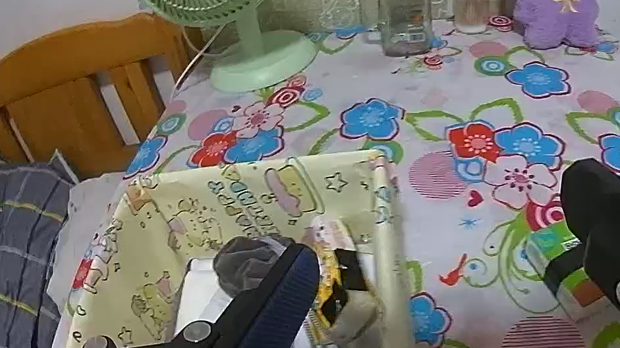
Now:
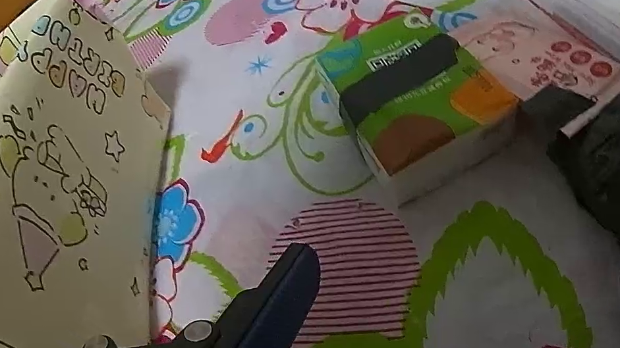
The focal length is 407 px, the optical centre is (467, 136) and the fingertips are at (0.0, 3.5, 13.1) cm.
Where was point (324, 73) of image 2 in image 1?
[535, 245]
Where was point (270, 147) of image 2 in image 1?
[492, 282]
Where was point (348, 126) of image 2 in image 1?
[549, 278]
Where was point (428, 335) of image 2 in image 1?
out of view
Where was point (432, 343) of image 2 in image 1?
out of view
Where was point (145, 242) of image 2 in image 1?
[412, 331]
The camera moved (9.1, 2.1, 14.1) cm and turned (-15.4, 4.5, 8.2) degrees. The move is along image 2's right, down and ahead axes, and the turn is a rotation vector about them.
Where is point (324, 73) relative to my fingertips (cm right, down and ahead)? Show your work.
Same point in image 1: (535, 245)
Lens distortion: too large to triangulate
Depth by eye ≈ 15.7 cm
Right of the camera ≈ -5.8 cm
Down from the camera ≈ -2.6 cm
From the fingertips = (right, down, depth) - fingertips = (-5.8, -2.6, 15.7) - (0.0, 3.5, 13.1) = (-5.8, -6.1, 2.6) cm
Between the fingers? no
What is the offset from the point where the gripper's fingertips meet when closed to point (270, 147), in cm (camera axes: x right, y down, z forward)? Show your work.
Same point in image 1: (492, 282)
Lens distortion: too large to triangulate
Depth by eye ≈ 16.3 cm
Right of the camera ≈ -8.6 cm
Down from the camera ≈ 0.5 cm
From the fingertips = (right, down, depth) - fingertips = (-8.6, 0.5, 16.3) - (0.0, 3.5, 13.1) = (-8.6, -3.0, 3.2) cm
Between the fingers? no
